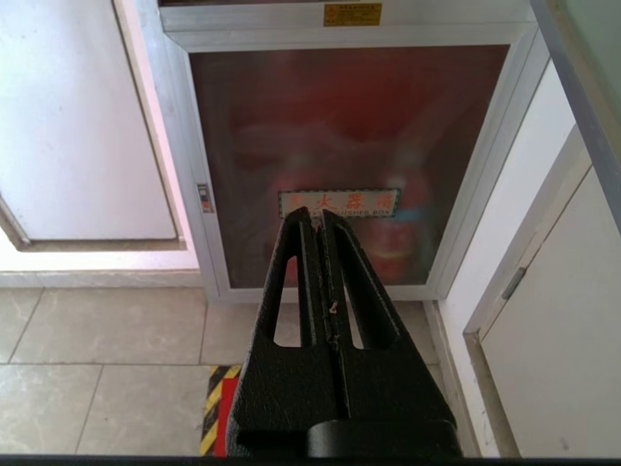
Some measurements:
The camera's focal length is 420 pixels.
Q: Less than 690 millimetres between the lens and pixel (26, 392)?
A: No
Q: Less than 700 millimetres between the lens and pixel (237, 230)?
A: No
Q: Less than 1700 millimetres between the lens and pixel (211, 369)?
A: Yes
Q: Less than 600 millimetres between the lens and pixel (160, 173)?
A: No
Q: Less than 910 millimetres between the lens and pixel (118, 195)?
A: No
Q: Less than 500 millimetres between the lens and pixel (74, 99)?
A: No
